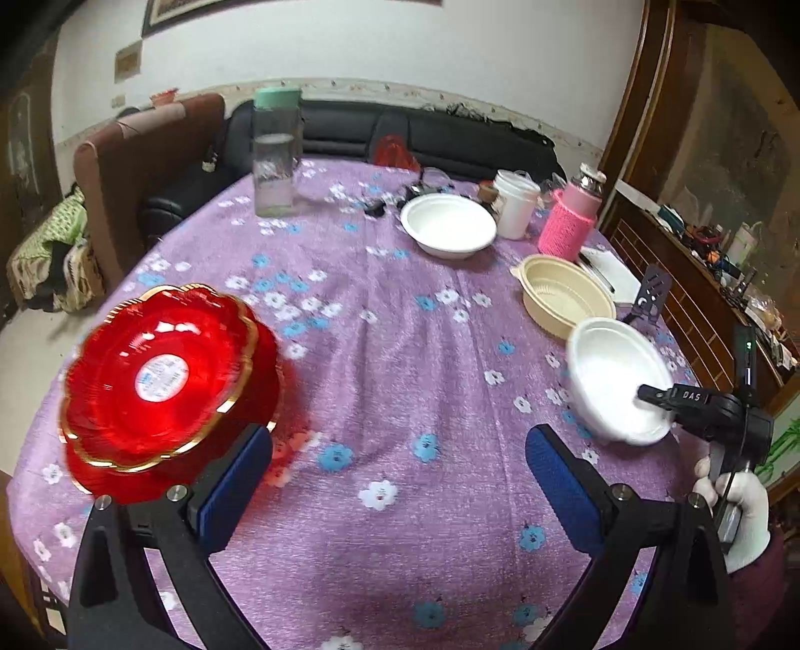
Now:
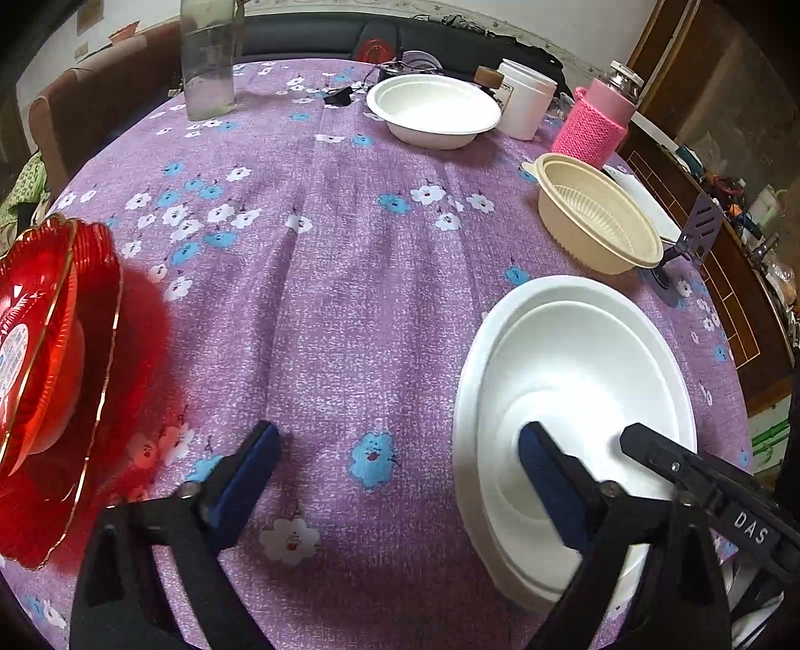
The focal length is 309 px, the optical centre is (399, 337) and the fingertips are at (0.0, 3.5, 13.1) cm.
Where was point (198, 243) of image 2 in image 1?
[304, 324]
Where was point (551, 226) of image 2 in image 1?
[531, 311]
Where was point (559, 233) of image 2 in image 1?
[536, 316]
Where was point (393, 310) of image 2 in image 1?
[431, 371]
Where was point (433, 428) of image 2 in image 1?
[458, 434]
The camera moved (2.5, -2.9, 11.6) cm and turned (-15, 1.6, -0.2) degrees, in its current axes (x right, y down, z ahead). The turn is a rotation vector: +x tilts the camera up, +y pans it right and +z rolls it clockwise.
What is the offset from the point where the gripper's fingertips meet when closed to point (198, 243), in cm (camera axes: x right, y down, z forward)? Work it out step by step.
Same point in image 1: (304, 324)
Lens distortion: too large to triangulate
Estimated depth ≈ 16.0 cm
Right of the camera ≈ -12.8 cm
Down from the camera ≈ -6.0 cm
Offset = (right, down, depth) - fingertips = (-12.8, -6.0, 16.0) - (0.0, 3.5, 13.1) = (-12.8, -9.5, 2.9) cm
Between the fingers? no
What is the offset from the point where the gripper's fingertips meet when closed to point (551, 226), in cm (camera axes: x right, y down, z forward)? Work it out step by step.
Same point in image 1: (531, 311)
Lens distortion: too large to triangulate
Estimated depth ≈ 22.8 cm
Right of the camera ≈ 13.0 cm
Down from the camera ≈ -9.5 cm
Offset = (right, down, depth) - fingertips = (13.0, -9.5, 22.8) - (0.0, 3.5, 13.1) = (13.0, -13.0, 9.7) cm
Between the fingers? no
